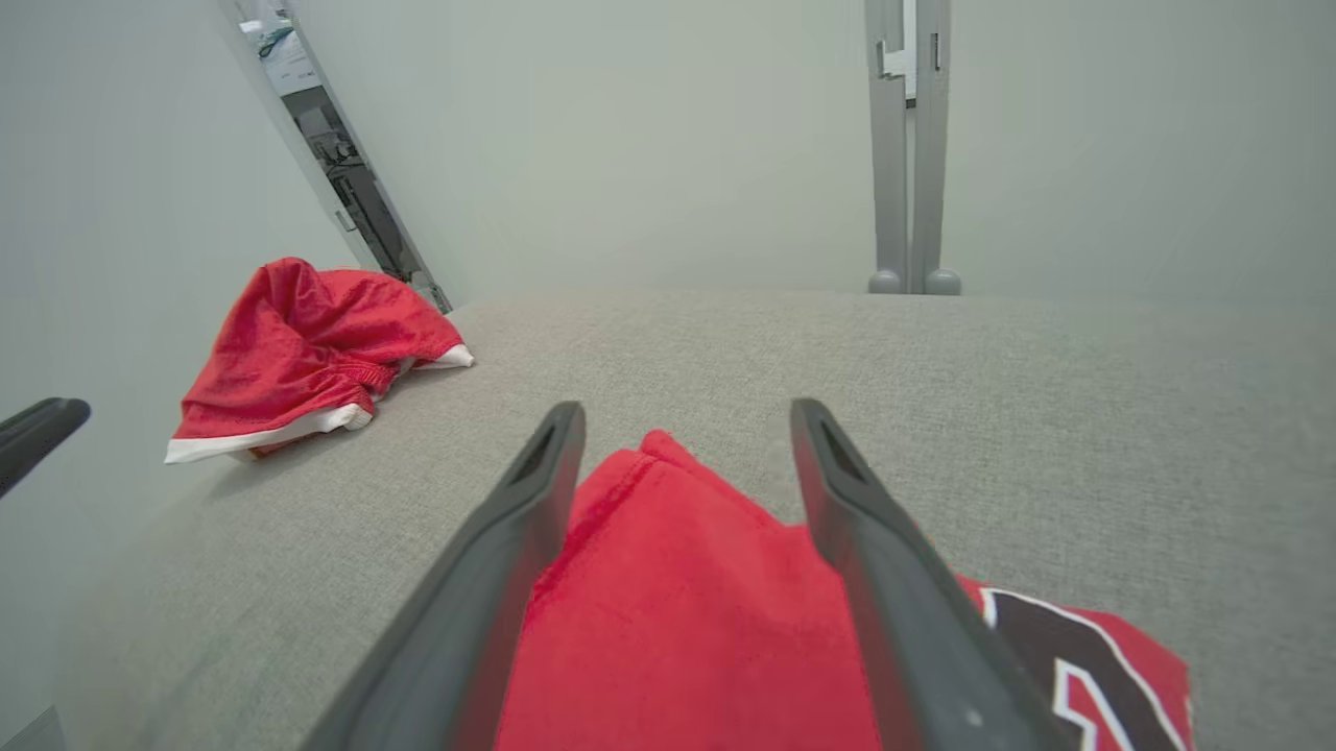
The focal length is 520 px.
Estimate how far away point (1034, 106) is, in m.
0.502
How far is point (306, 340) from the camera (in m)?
0.408
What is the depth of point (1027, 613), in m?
0.140
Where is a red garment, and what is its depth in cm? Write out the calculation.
Pixel: (327, 330)
Endpoints: (289, 257), (324, 430)
Span in the image = sqrt((324 - 289)^2 + (430 - 257)^2) = 177 px
Physical span: about 13.9 cm
Distance = focal length * physical span / span in the image = 520 * 13.9 / 177 = 40.8 cm
